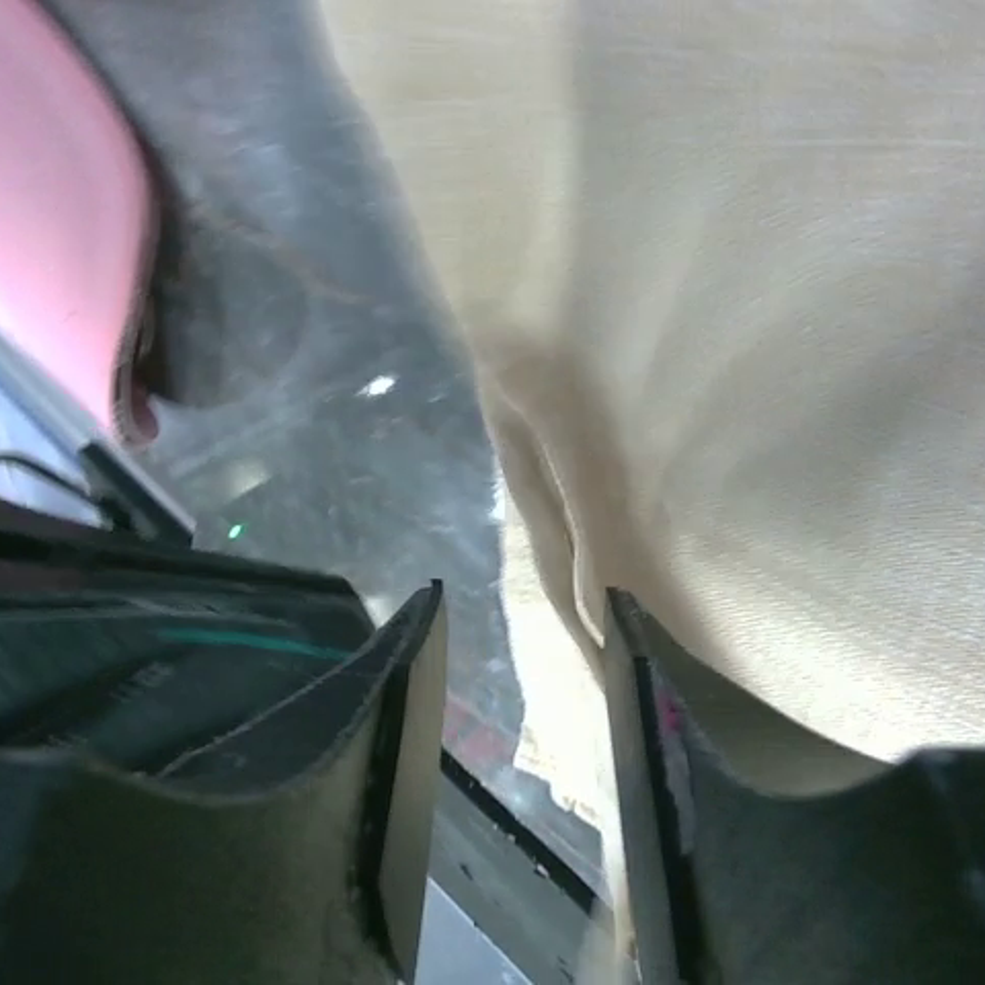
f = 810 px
Given the gripper's current pointing direction, how far ahead of the fingertips is the napkin at (869, 370)?
1.2 centimetres
how far left or right do the fingers have to go to be in line with the napkin at (869, 370)
Right 5.3 centimetres
